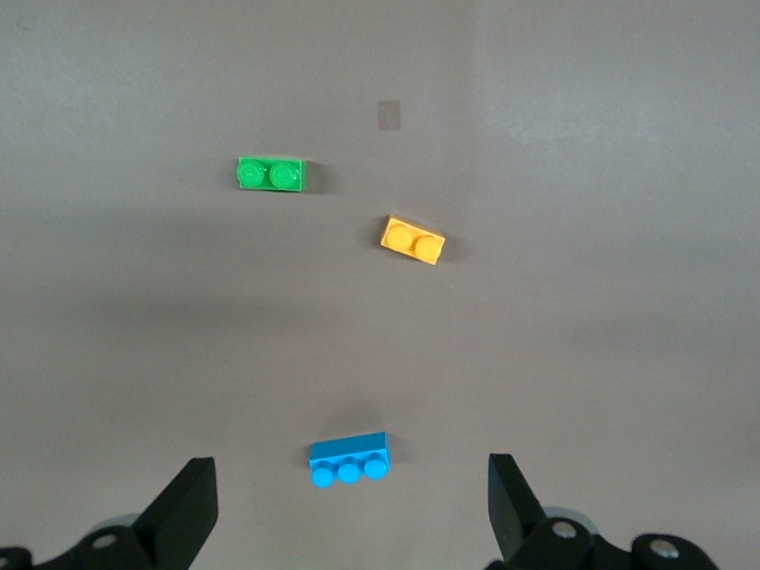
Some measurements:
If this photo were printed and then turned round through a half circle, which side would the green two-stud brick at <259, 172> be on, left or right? right
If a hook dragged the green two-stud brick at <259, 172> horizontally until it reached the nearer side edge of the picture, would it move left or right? left
